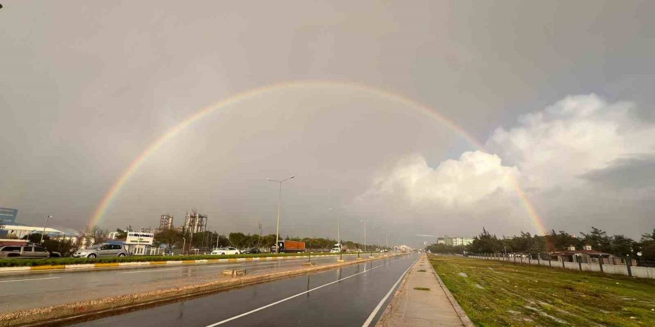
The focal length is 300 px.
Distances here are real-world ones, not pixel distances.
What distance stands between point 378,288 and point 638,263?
1447 inches

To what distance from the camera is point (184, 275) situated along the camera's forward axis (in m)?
20.2

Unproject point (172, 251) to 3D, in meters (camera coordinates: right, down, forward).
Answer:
(-40.72, 23.09, 79.00)

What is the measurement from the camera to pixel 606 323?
11.7 meters

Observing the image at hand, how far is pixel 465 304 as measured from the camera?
12852 millimetres

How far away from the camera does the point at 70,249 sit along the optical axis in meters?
48.2

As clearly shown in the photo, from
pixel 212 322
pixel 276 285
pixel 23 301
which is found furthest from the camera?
pixel 276 285

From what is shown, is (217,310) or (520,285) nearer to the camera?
(217,310)

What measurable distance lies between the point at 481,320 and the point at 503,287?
554 inches

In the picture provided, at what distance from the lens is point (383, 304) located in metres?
12.8

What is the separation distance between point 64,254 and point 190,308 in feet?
152

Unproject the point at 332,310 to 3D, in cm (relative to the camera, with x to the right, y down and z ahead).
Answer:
(18, 545, 1112)

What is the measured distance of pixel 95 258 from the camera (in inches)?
1152

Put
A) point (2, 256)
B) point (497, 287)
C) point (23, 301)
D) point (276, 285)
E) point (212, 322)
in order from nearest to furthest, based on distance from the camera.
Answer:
point (212, 322), point (23, 301), point (276, 285), point (497, 287), point (2, 256)

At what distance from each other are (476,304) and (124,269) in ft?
89.3

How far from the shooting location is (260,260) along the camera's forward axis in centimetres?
4694

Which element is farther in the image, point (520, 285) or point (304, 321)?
point (520, 285)

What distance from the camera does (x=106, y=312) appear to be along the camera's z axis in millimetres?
9711

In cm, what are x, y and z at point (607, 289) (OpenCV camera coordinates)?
(2235, 1010, 2395)

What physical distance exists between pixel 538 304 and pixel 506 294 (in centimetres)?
301

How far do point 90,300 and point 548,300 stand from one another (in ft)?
70.1

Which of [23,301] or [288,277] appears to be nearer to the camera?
[23,301]

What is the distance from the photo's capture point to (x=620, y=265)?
36656mm
